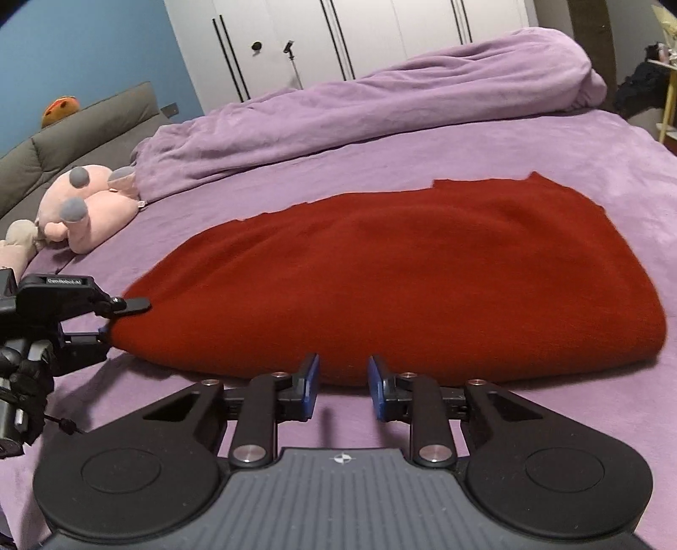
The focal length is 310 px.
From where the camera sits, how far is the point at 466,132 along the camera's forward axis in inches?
19.60

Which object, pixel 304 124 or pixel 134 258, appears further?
pixel 304 124

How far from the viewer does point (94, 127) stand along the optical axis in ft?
3.35

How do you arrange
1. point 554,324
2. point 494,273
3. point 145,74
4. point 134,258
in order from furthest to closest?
point 145,74 → point 134,258 → point 494,273 → point 554,324

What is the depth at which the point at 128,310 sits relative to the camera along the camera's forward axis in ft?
0.82

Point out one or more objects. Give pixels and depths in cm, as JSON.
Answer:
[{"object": "red garment", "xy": [381, 270], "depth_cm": 20.4}, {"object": "purple bed sheet", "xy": [550, 144], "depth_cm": 38.7}, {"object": "plush toy", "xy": [85, 207], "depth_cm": 62.1}]

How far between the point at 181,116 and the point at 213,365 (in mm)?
2409

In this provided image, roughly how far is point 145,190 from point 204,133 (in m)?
0.25

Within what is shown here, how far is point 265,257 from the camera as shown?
9.92 inches

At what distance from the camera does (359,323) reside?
6.94 inches

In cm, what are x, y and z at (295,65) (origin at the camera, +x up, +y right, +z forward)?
(148.1, -31.9, 171.8)

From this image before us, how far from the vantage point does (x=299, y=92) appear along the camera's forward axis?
82.2 centimetres

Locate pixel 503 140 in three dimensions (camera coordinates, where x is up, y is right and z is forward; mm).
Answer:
(243, 267, 436)

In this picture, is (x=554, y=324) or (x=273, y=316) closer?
(x=554, y=324)

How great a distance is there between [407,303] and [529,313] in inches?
2.86

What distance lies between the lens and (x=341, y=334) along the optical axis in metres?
0.18

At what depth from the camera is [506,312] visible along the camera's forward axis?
0.16 metres

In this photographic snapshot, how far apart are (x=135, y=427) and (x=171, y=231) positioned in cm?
57.1
